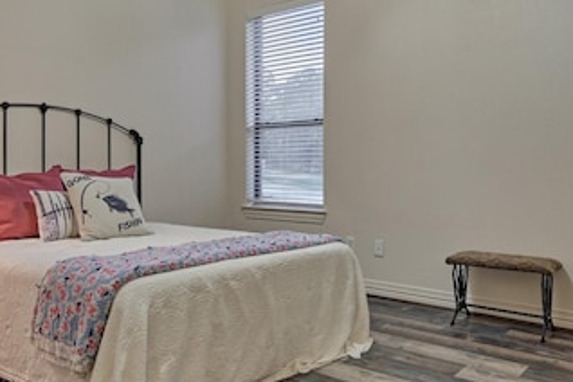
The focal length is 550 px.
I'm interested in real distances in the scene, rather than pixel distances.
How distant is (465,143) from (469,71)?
0.48 metres

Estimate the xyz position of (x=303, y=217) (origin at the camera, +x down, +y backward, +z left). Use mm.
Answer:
(212, -4569, -148)

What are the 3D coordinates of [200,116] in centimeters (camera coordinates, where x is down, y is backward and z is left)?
(-67, -485, 75)

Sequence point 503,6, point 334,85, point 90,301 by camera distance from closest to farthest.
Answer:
1. point 90,301
2. point 503,6
3. point 334,85

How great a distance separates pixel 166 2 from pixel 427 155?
2483mm

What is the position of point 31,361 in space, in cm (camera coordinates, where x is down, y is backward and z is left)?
(68, -226, 102)

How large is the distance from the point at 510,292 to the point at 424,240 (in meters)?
0.67

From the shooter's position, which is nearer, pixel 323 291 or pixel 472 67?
pixel 323 291

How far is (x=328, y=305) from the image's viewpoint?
285 cm

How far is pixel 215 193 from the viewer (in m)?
5.02

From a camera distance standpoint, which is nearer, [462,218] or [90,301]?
[90,301]

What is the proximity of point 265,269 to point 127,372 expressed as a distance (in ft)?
2.57

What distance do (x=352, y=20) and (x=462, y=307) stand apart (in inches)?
88.4

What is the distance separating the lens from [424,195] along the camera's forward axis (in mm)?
3854

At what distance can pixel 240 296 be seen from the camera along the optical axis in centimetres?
234

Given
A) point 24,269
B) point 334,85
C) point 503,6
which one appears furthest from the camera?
point 334,85

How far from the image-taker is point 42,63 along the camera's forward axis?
3.74 metres

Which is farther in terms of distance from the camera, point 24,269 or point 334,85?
point 334,85

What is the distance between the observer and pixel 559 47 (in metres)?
3.23

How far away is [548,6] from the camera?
3.25 metres

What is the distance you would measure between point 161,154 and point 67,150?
32.2 inches

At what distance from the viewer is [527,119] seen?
3377 millimetres

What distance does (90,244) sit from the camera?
2948 mm
